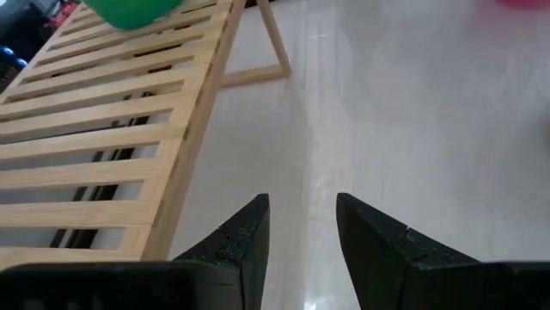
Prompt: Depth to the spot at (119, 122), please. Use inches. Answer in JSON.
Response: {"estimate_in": 8.0}

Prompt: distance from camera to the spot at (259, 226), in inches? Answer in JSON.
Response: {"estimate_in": 3.1}

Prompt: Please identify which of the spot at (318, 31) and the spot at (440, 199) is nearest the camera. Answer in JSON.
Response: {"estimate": "spot at (440, 199)"}

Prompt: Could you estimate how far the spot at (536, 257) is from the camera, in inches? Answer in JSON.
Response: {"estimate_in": 8.6}

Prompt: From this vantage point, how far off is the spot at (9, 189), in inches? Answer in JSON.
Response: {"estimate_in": 7.7}

